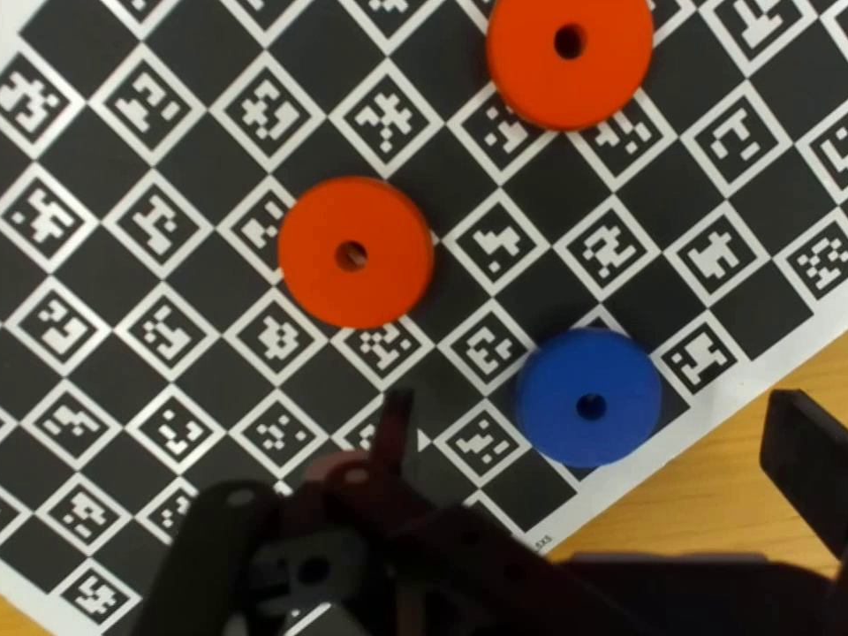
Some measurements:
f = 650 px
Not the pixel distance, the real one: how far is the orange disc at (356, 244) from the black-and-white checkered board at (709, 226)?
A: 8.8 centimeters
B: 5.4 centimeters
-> A
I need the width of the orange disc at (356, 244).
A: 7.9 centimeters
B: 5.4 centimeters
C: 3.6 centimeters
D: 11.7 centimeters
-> C
